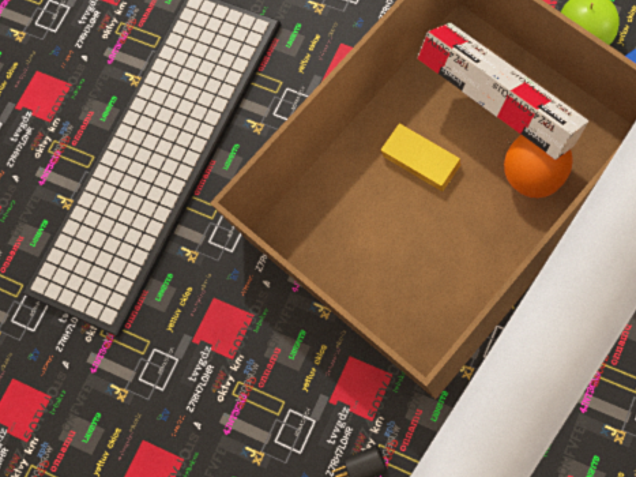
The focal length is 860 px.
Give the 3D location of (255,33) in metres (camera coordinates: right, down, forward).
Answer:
(-0.076, -0.255, 1.094)

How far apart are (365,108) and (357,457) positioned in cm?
41.6

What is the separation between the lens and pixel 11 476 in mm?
1010

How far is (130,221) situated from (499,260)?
438 millimetres

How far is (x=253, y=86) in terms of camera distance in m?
1.09

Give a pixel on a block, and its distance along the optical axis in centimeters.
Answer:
(421,157), 99.5 centimeters

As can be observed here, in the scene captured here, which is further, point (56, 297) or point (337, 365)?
point (56, 297)

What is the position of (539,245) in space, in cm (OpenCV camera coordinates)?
(22.2, 0.7, 83.9)

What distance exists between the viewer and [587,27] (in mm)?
961

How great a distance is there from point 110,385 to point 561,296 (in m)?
0.78

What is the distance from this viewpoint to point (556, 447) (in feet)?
2.93

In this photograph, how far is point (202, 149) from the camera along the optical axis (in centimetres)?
106.2

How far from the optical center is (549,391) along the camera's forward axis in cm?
32.3

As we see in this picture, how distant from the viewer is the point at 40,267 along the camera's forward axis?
3.488 ft

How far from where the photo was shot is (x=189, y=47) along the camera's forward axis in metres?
1.11

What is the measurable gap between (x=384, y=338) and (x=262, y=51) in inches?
15.53

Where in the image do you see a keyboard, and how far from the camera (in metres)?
(153, 162), 1.070 metres
